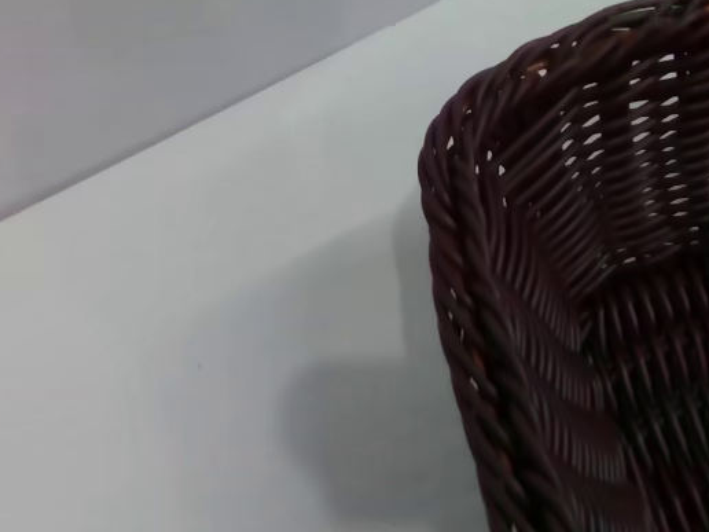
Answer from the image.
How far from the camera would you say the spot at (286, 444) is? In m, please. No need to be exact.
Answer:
0.35
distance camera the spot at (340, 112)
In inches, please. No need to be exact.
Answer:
17
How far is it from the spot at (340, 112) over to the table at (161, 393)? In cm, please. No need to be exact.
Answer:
17
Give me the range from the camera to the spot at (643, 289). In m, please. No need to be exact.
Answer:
0.36
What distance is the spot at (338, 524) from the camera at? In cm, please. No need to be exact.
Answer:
34
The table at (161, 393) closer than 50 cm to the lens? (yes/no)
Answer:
Yes.
